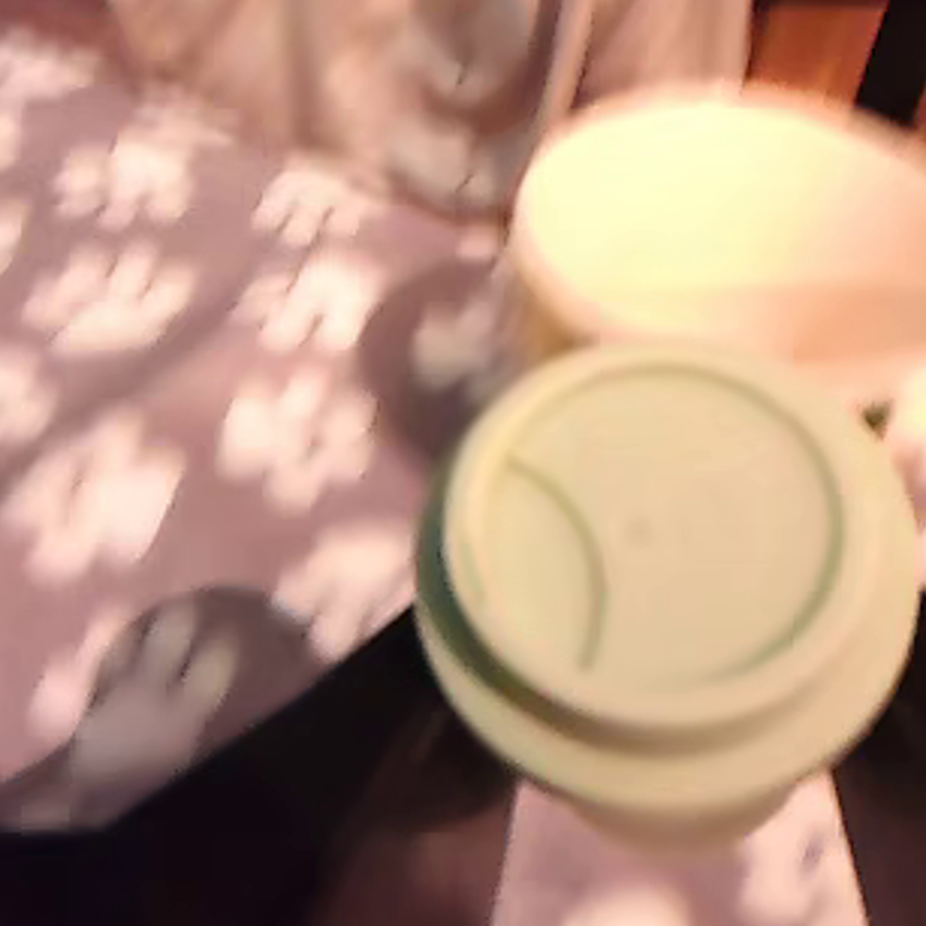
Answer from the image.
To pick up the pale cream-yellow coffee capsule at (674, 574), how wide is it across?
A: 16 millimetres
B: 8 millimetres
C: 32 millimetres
C
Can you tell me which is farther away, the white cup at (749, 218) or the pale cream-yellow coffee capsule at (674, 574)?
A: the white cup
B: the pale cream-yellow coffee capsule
A
